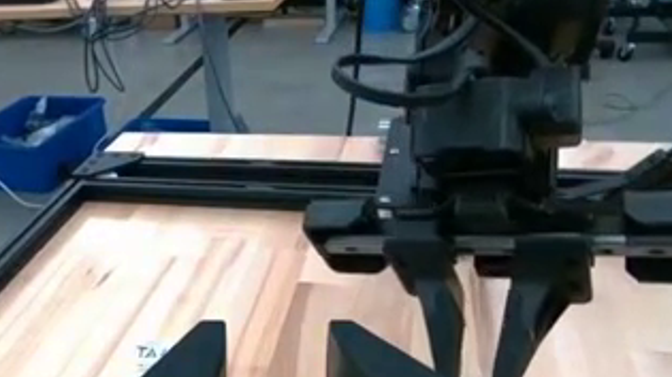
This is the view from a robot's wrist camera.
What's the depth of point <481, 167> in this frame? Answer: 32.4 cm
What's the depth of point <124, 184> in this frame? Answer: 69.1 cm
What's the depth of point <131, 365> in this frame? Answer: 46.6 cm
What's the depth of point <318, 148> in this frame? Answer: 78.7 cm
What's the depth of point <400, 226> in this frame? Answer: 34.2 cm
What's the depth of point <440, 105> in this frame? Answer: 31.6 cm
